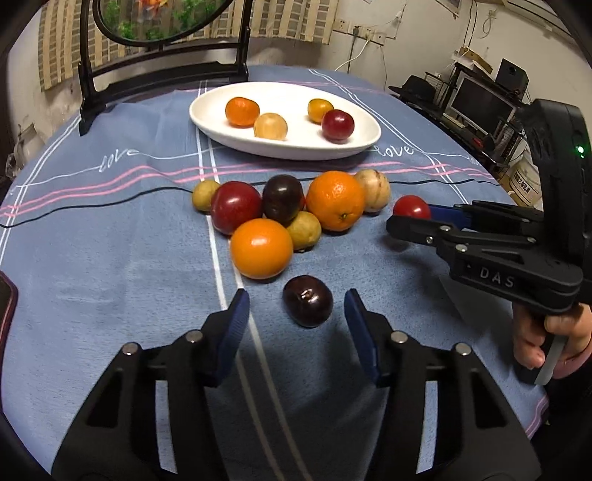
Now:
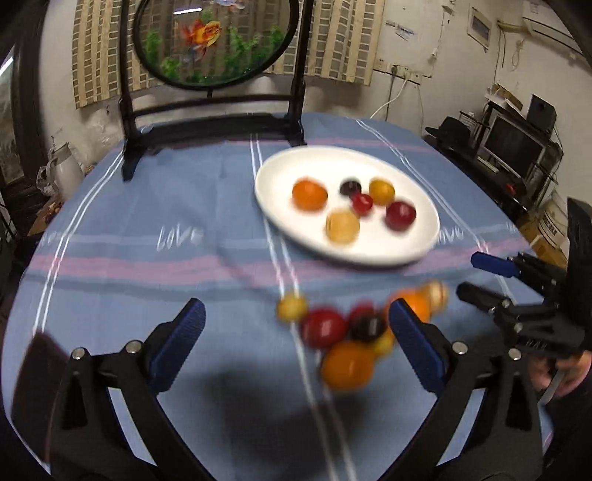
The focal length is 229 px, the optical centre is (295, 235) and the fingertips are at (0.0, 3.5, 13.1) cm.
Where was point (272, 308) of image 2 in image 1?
[189, 197]
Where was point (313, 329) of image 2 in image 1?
[219, 201]
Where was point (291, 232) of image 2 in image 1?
[218, 136]
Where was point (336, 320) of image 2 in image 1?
[246, 192]
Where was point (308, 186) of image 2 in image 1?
[238, 100]
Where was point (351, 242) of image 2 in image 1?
[279, 139]
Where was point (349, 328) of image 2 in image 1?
[263, 204]
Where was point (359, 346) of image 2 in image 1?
[274, 224]
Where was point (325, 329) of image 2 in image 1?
[231, 199]
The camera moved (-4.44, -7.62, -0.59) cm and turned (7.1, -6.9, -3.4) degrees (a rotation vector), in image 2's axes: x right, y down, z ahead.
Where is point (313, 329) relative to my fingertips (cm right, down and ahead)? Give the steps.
Same point in image 1: (219, 201)
Lens distortion: too large to triangulate
Estimated depth ≈ 15.5 cm
Right of the camera ≈ 1.3 cm
Down from the camera ≈ 6.8 cm
Offset = (right, down, depth) - fingertips = (1.3, 6.8, 15.5) - (0.0, 3.5, 13.1) = (1.3, 3.3, 2.4) cm
Between the fingers? no
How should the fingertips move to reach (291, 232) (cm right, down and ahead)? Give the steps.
Same point in image 1: (218, 136)
Lens distortion: too large to triangulate
Estimated depth ≈ 21.6 cm
Right of the camera = (x - centre x) × depth / focal length = (291 - 295) × 21.6 / 229 = -0.4 cm
Down from the camera = (y - centre y) × depth / focal length = (232 - 235) × 21.6 / 229 = -0.3 cm
Offset = (right, down, depth) - fingertips = (-0.4, -0.3, 21.6) - (0.0, 3.5, 13.1) = (-0.4, -3.8, 8.5) cm
Between the fingers? no
